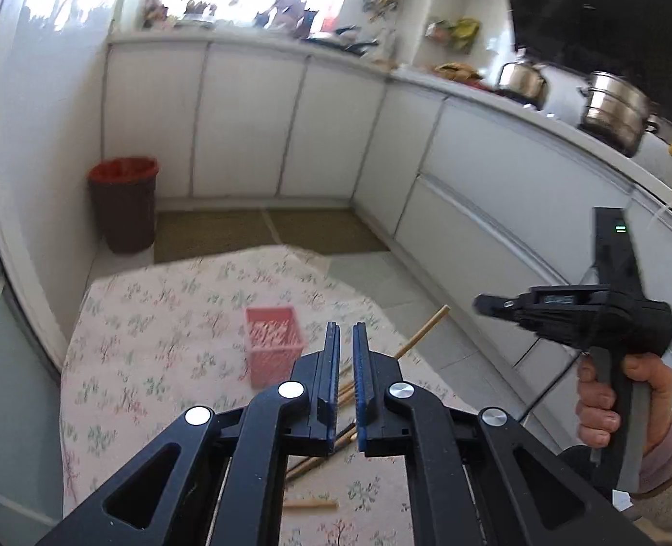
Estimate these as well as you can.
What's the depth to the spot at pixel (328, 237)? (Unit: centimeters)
About 131.7 cm.
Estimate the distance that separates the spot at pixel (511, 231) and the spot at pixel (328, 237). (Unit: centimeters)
About 77.6 cm.
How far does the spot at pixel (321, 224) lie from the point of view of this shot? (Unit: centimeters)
About 139.8 cm.
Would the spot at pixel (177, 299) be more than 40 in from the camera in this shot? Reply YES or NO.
NO.
